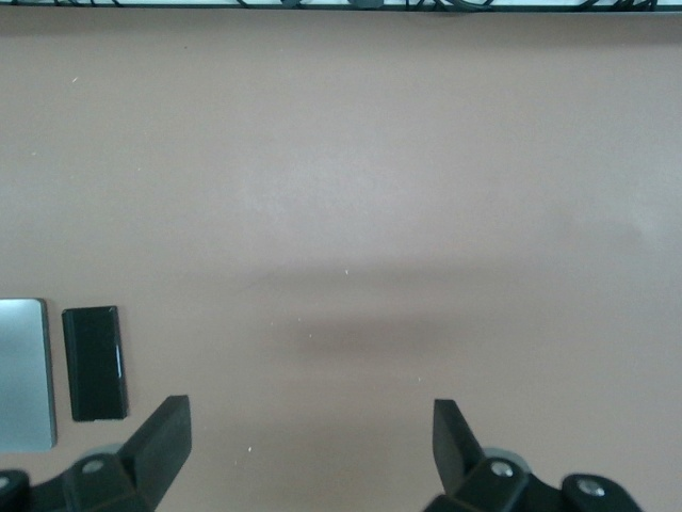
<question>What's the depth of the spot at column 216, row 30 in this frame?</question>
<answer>0.533 meters.</answer>
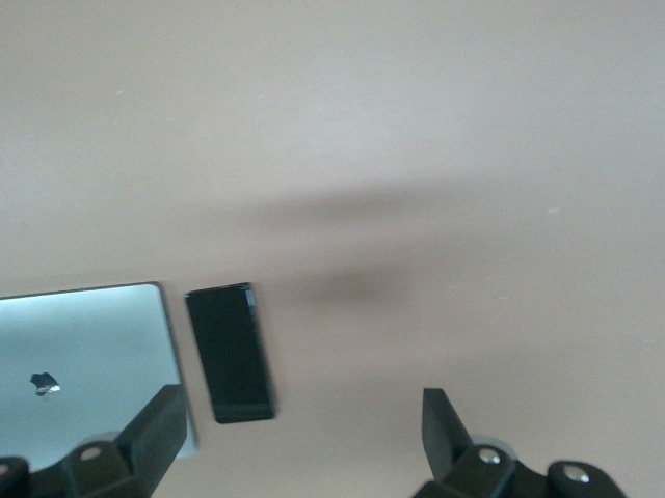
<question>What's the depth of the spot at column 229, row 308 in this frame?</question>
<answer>0.427 meters.</answer>
